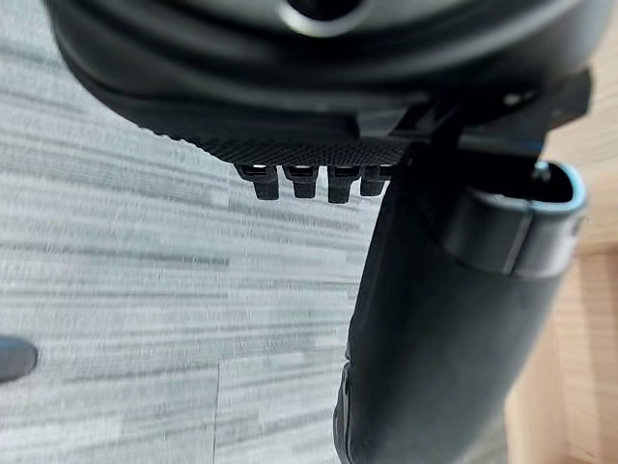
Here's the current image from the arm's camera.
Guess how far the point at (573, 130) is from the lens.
Around 100.3 cm
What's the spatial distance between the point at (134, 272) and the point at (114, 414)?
Around 24.6 cm
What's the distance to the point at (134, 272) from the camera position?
Around 54.5 cm
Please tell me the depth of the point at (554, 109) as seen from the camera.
Around 4.5 cm
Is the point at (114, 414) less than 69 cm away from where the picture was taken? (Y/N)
Y
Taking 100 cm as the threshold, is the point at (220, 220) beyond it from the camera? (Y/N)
N
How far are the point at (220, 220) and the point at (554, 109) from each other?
Around 65.3 cm
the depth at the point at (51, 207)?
Around 49.4 cm
